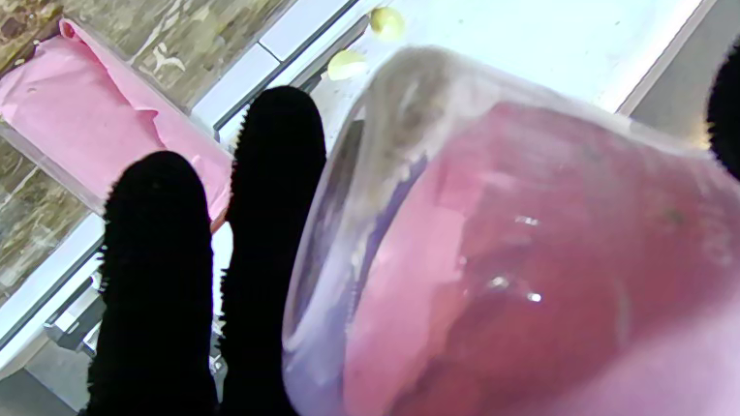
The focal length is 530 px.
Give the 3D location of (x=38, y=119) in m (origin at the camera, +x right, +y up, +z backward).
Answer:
(-0.136, 0.036, -0.229)

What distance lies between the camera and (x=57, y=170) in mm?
231

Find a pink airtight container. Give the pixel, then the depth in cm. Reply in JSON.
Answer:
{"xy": [98, 119], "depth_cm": 23.1}

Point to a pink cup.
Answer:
(524,292)

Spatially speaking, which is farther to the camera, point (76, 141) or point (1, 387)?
point (1, 387)

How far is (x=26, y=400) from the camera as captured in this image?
591mm

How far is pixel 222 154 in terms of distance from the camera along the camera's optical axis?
0.24 metres

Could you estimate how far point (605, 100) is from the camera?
0.67 m

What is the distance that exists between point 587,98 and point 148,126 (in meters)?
0.58

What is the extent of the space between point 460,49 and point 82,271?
500 mm

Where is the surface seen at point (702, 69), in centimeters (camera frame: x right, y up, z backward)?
(45.3, 18.9, -68.4)

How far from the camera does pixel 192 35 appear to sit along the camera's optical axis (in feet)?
1.21

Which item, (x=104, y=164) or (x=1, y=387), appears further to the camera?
(x=1, y=387)

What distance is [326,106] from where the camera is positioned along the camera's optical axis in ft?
2.08

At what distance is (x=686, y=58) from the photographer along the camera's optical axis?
0.68 m

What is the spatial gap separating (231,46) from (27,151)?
25.6cm

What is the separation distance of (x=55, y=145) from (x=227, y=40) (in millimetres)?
233

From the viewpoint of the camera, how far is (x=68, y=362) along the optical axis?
59.6 centimetres
